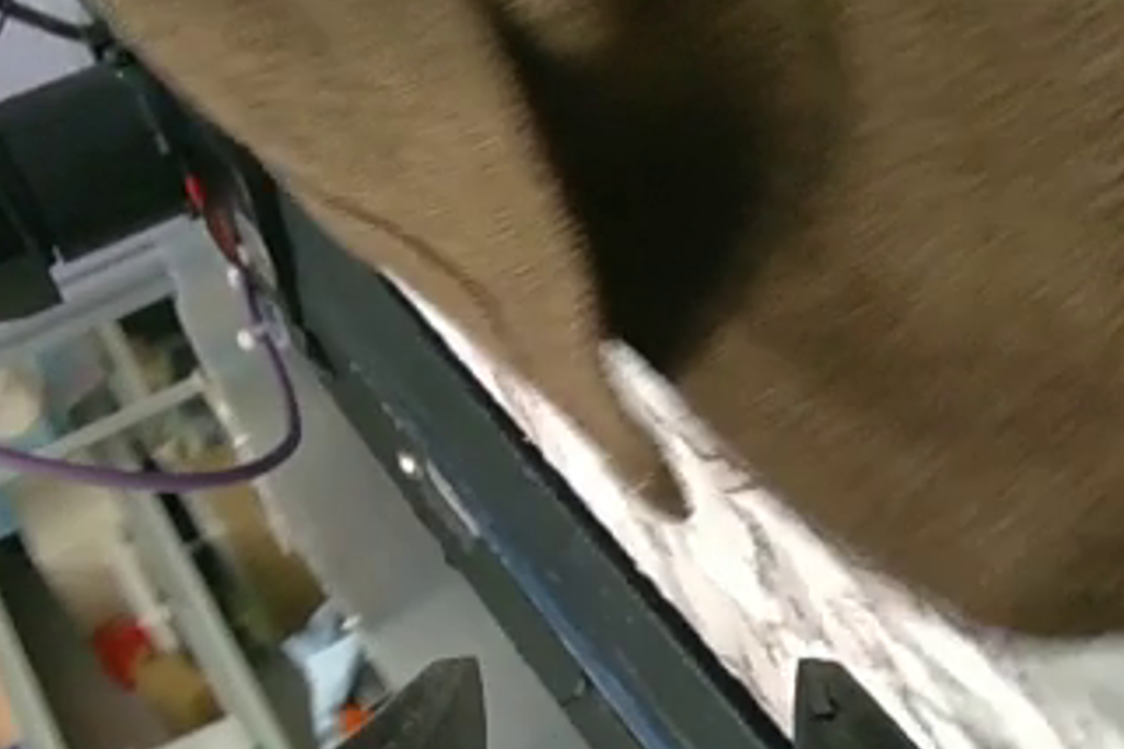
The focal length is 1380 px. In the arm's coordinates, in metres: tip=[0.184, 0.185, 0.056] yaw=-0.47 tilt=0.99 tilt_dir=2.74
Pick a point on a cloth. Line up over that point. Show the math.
Cloth: pixel (887, 43)
Where the gripper would land: (968, 497)
Gap right in the image: about 0.000 m
Gap up in the image: about 0.071 m
Image right, in the arm's axes = (cos(yaw), sin(yaw)) = (cos(-0.47), sin(-0.47)) = (0.892, -0.453)
Image up, in the arm's axes = (-sin(yaw), cos(yaw)) = (0.453, 0.892)
Move = gap right * image right + gap up * image up = 0.000 * (0.892, -0.453) + 0.071 * (0.453, 0.892) = (0.032, 0.063) m
Goal = tip + move = (0.184, 0.185) + (0.032, 0.063) = (0.216, 0.248) m
Distance to move = sqrt(0.032^2 + 0.063^2) = 0.071 m
Lined up before the move (within 0.02 m)? 0.071 >= 0.02, so no
